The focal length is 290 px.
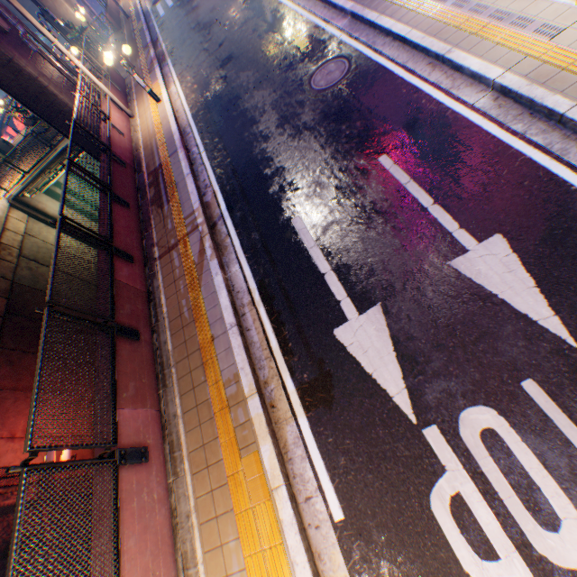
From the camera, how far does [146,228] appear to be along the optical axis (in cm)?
859

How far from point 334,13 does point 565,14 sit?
20.6 ft

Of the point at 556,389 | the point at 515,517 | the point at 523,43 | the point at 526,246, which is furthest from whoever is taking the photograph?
the point at 523,43

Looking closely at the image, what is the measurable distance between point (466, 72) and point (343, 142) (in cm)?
253

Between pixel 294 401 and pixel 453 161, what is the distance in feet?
16.3

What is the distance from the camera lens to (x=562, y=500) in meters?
3.01

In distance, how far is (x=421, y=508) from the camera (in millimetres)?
3502

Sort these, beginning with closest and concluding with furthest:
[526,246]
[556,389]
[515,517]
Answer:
[515,517] < [556,389] < [526,246]

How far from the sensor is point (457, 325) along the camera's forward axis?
4062 millimetres

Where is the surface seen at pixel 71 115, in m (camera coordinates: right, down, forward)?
(-9.61, -7.65, 12.78)

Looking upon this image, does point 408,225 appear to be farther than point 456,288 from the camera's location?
Yes

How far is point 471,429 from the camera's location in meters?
3.57

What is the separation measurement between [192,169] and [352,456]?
874 centimetres

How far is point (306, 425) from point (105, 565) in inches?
125

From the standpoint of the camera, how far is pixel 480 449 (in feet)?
11.3

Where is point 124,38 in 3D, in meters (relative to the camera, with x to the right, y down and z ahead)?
(-11.17, -17.07, 19.69)

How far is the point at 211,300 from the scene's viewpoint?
6223 millimetres

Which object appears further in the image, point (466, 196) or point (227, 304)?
point (227, 304)

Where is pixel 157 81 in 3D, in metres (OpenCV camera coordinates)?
(-6.04, -9.53, 13.28)

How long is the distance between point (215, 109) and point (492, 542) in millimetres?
12266

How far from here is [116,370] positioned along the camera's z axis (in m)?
5.05

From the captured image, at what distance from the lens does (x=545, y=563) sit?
2.90m

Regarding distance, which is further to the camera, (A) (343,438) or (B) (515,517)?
(A) (343,438)
